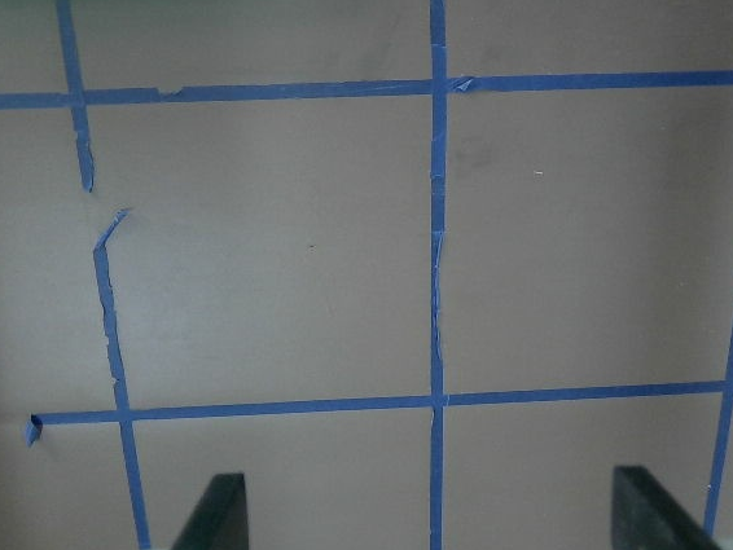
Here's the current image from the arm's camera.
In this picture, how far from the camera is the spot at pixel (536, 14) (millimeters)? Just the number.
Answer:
394
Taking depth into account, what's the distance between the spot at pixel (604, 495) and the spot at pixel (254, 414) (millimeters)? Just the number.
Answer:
298
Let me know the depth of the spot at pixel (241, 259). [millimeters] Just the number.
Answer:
435
